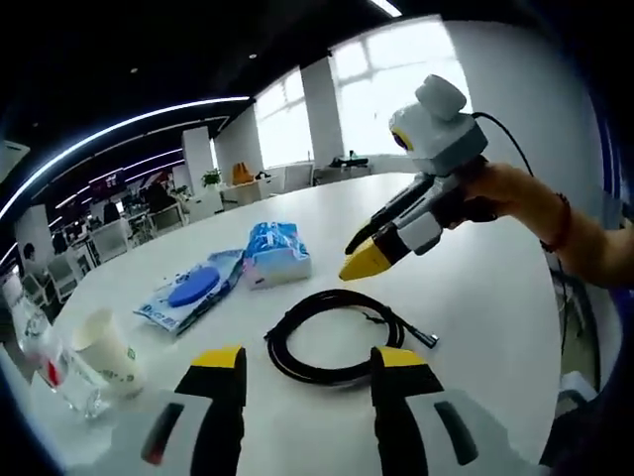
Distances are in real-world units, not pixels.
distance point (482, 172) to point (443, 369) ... 17.1 cm
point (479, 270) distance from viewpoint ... 25.3 cm
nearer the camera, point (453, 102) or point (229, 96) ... point (453, 102)
